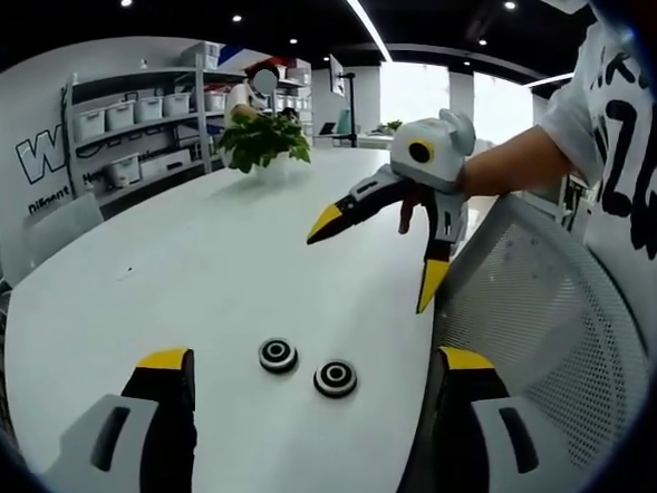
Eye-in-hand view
<question>Which lies at the greater depth: the wheels at (278, 354) or the point at (168, 165)? Format: JSON</question>
<answer>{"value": "point at (168, 165)"}</answer>
<question>Find the distance between the point at (157, 132) and the camera. I need it in centimeters. Roughly is fine. Format: JSON</question>
<answer>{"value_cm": 205}</answer>
<question>From where the camera is, is the point at (470, 125) the more distant one compared to the point at (209, 182)? Format: JSON</question>
<answer>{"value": false}</answer>
